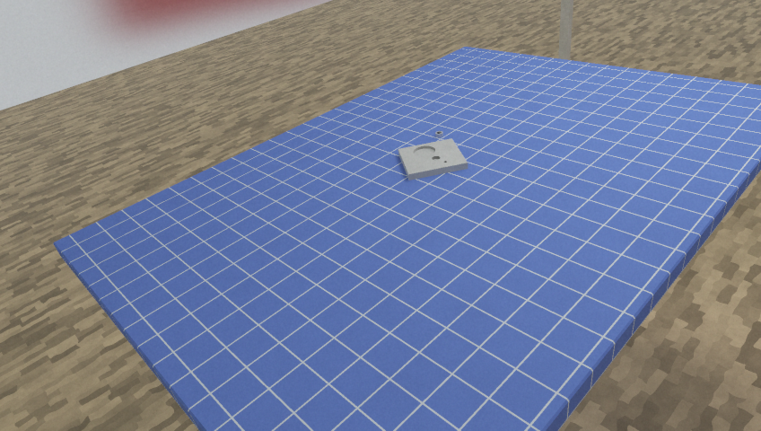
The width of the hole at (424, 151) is 3.7 cm.
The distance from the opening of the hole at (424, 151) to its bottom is 0.5 cm.
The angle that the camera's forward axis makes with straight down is 57°.
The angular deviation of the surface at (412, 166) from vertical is 90°.
